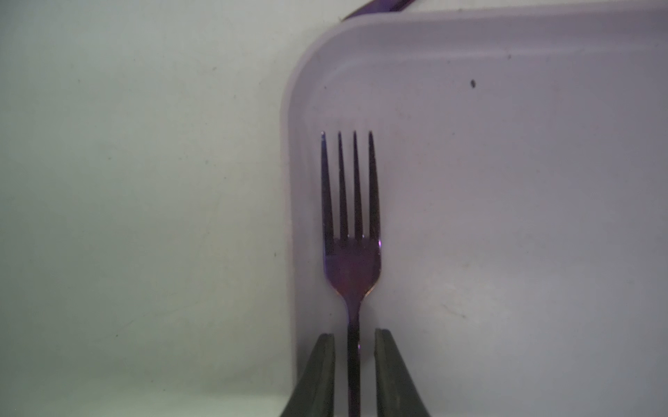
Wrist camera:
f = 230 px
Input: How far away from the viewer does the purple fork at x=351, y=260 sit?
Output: 9.4 centimetres
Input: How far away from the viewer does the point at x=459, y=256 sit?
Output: 9.6 centimetres
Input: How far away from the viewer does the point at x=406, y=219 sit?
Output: 9.7 centimetres
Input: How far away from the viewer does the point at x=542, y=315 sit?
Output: 9.7 centimetres
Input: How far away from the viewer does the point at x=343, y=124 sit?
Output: 9.9 centimetres
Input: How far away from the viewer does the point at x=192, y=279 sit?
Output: 10.3 centimetres
